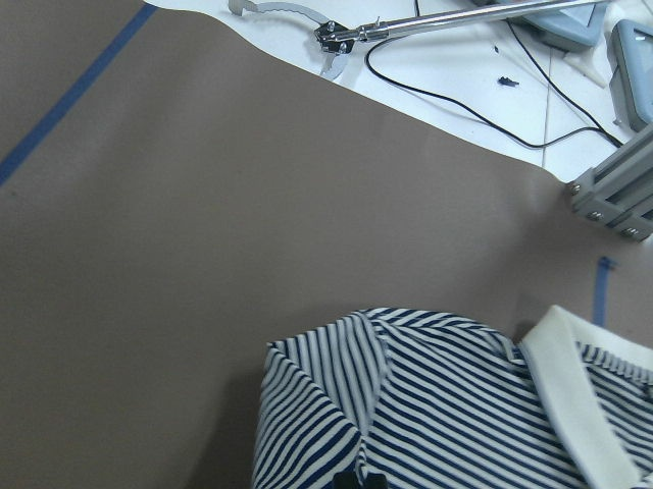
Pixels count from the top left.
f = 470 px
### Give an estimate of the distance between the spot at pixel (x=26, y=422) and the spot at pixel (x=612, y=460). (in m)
around 0.326 metres

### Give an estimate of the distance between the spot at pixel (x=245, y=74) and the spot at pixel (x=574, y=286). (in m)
around 0.293 metres

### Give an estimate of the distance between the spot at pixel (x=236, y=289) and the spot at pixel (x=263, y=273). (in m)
around 0.020 metres

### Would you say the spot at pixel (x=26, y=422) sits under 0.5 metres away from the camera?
yep

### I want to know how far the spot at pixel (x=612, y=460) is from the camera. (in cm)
around 28.7 centimetres

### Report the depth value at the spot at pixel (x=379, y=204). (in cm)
around 33.7 centimetres

